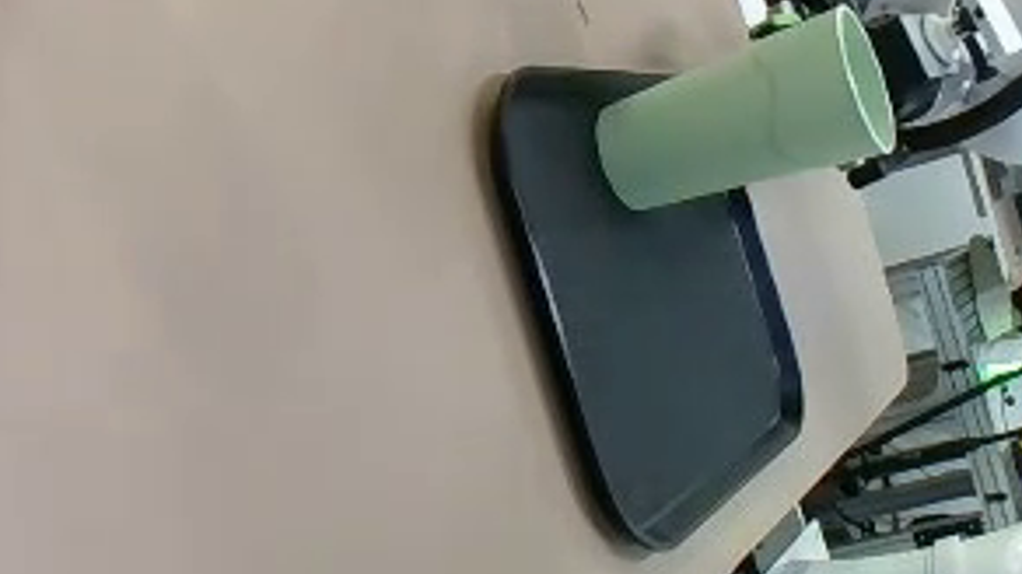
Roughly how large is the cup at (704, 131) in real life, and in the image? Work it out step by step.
True size ≈ 16.9 cm
Edge pixels: (602, 166), (881, 73)
Size in pixels = √((881 - 602)² + (166 - 73)²) = 294 px
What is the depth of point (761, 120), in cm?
66.0
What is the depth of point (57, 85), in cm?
35.9
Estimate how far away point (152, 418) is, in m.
0.37
